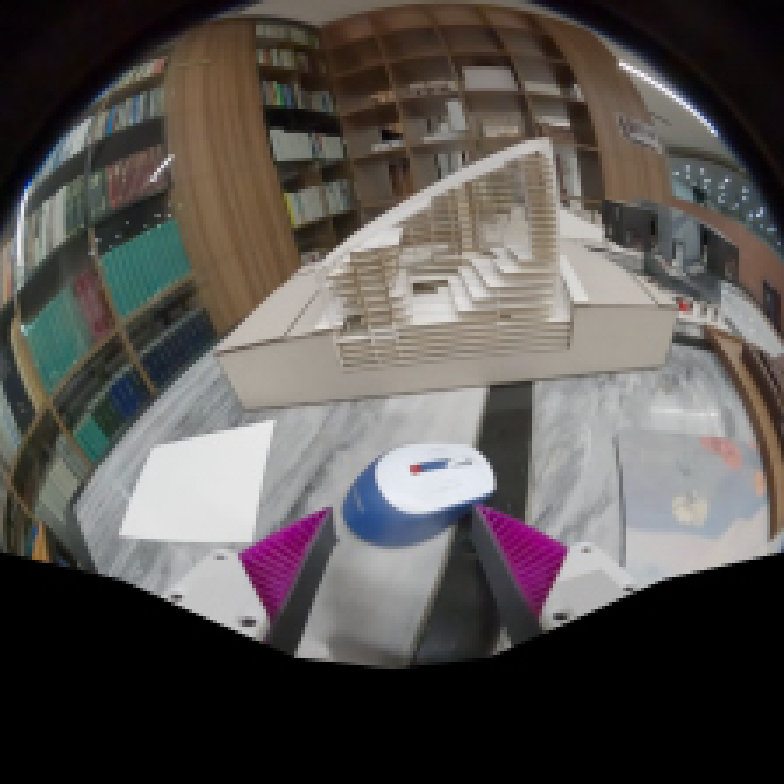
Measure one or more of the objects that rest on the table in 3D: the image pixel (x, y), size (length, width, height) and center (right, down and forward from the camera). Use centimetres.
blue and white mouse: [414, 491], [10.1, 5.9, 3.6], [1.7, 7.2, 20.2] cm

